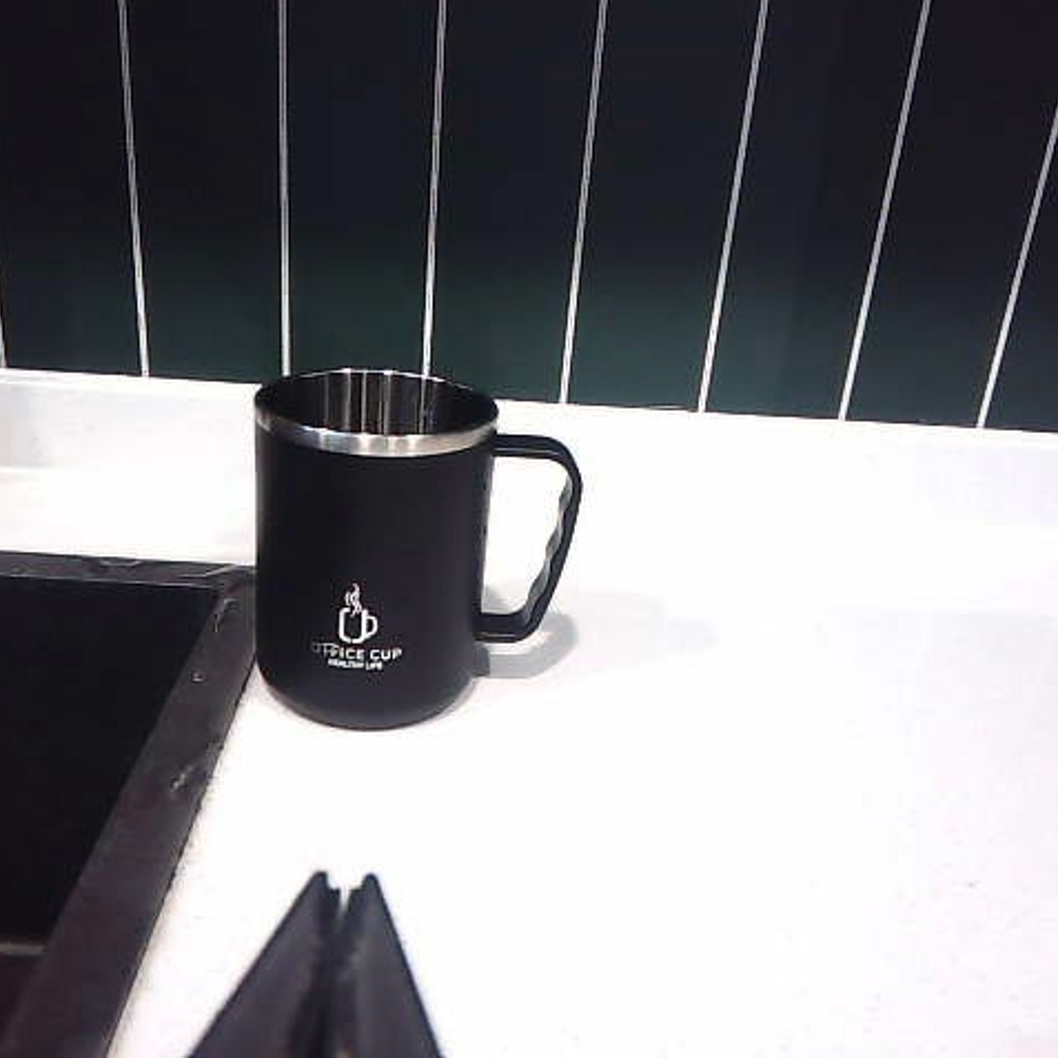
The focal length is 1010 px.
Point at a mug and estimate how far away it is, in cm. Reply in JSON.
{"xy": [373, 560], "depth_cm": 32.7}
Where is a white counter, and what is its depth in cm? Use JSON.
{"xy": [792, 728], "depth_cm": 37.4}
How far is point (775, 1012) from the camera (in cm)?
25.5
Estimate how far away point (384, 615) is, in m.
0.335
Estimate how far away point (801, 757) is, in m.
0.356
